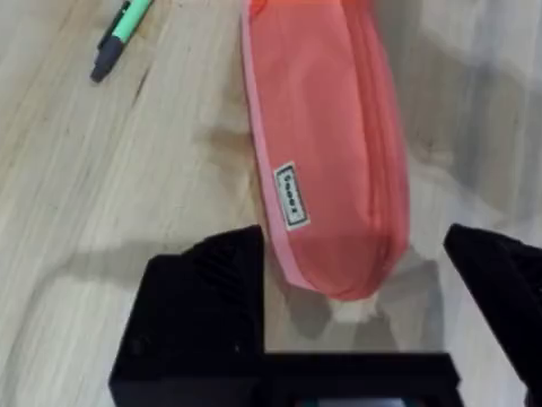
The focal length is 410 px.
For the spot at pixel (351, 349) and the spot at pixel (322, 34), whose distance to the camera is larger? Answer in JSON.
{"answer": "spot at pixel (351, 349)"}
Please give distance of the spot at pixel (185, 240) from the spot at pixel (317, 344). In cm, please. Answer in JSON.
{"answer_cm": 10.7}
How far from the camera would you say the spot at pixel (317, 344) is? In cm, please. Answer in JSON.
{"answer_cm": 26.2}
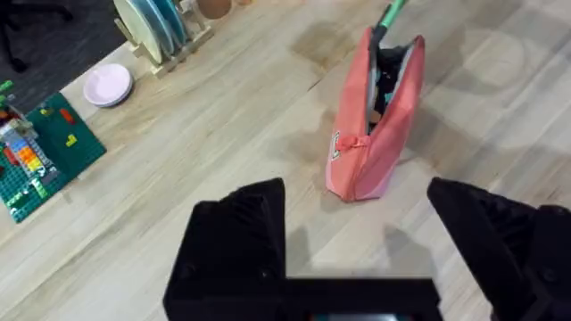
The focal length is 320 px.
For the spot at pixel (506, 61) and the spot at pixel (542, 182), whose distance to the camera is larger? Answer in JSON.
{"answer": "spot at pixel (506, 61)"}
Please give distance of the spot at pixel (335, 88) from the spot at pixel (476, 96). In cm, please. Answer in JSON.
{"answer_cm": 20.1}
How far from the camera would you say the spot at pixel (137, 12) is? In cm, please. Answer in JSON.
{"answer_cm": 45.7}
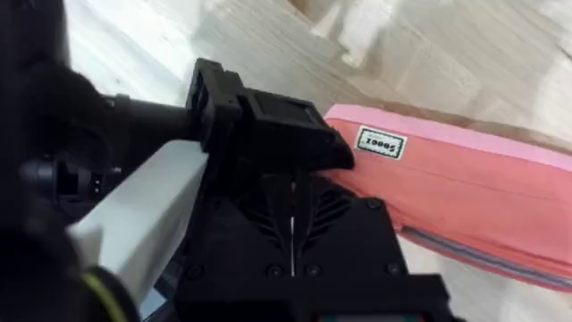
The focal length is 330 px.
Please give distance of the spot at pixel (121, 14) from the spot at pixel (357, 49). In cm, please. Answer in JSON.
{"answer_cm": 25.4}
How far from the camera would you say the spot at pixel (155, 28) is? In cm, please. Answer in JSON.
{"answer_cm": 33.7}
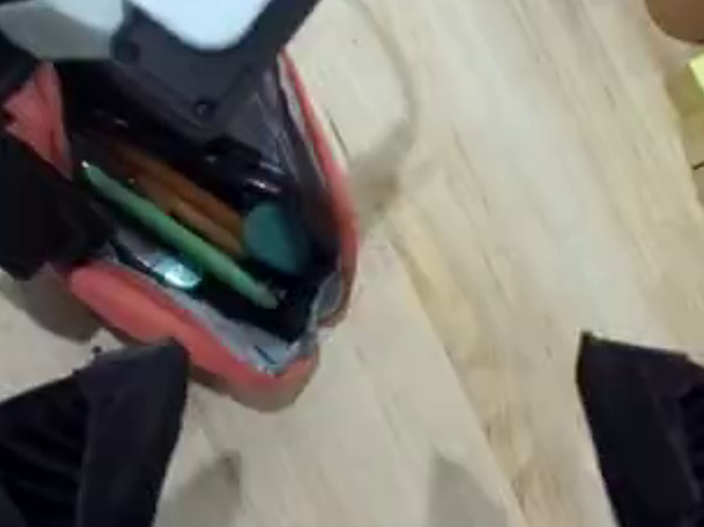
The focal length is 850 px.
Please give distance of the spot at pixel (361, 265) from the spot at pixel (407, 96). In cm, please. Answer in JSON.
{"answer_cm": 10.6}
How far from the camera would you say the spot at pixel (361, 265) is? In cm, please. Answer in JSON.
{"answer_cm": 47.3}
